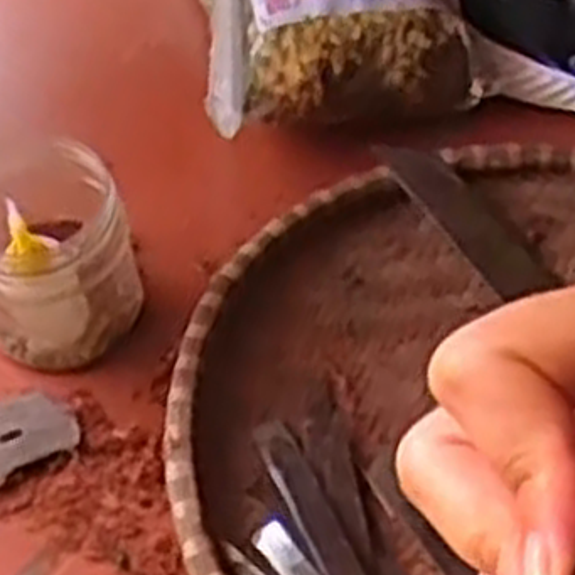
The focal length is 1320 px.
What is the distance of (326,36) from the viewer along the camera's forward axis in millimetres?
651

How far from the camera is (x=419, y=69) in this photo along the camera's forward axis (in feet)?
2.19

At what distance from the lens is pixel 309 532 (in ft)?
1.76

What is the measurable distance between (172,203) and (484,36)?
0.19 metres

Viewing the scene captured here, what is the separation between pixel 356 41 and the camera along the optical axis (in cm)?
65.4

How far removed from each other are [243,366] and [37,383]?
0.305 ft

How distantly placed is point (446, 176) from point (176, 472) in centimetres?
21.1

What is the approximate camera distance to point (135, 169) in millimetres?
681

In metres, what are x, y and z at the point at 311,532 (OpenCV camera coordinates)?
(0.009, 0.097, 0.537)

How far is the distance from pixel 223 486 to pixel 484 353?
0.34 metres

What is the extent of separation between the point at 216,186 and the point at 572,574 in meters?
0.49

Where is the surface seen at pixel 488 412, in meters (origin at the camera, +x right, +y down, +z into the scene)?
(0.033, 0.020, 0.219)

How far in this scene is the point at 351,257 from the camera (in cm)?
65.0

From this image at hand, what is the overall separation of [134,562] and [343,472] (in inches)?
3.68

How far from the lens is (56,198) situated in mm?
629

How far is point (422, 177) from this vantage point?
0.65 m

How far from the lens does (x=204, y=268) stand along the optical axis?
644 millimetres

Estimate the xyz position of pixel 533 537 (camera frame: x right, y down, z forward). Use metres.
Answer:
(0.039, 0.040, 0.215)
